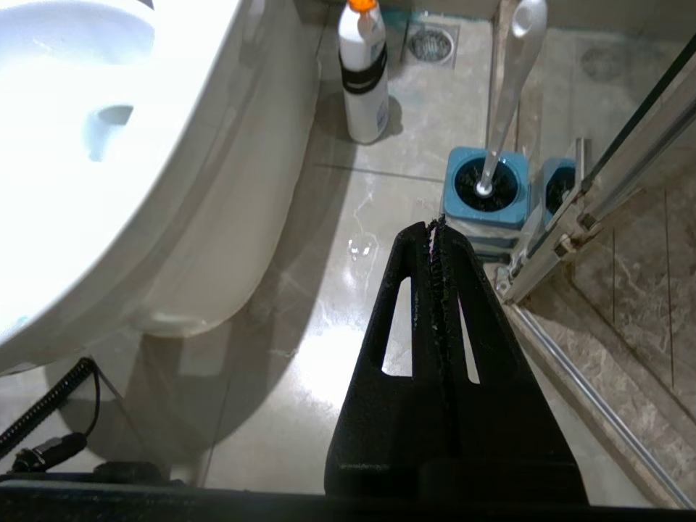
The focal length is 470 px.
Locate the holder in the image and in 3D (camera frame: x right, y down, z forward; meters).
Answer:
[486,217], at (0.168, -0.052, 0.553)

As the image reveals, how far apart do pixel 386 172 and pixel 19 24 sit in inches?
19.80

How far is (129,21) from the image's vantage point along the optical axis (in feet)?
1.639

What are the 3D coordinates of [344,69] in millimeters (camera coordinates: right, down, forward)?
(-4, -269, 658)

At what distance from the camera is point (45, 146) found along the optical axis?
55.2 centimetres

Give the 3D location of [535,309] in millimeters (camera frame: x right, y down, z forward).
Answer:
(263, 69, 636)

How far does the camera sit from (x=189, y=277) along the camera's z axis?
1.856 feet

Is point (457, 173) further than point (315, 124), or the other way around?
point (315, 124)

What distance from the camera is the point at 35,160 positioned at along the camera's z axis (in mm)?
543

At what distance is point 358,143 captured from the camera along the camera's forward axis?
0.814 meters

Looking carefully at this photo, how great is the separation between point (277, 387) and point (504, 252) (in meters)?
0.376

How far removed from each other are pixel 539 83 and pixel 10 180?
764mm

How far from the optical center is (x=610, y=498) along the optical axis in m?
0.569

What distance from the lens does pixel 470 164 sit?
23.26 inches

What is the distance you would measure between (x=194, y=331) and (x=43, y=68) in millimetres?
381

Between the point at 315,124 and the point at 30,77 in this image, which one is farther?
the point at 315,124

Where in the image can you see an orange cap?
(362,5)

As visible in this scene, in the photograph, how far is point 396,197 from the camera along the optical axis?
76.9 cm

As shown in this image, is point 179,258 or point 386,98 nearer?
point 179,258
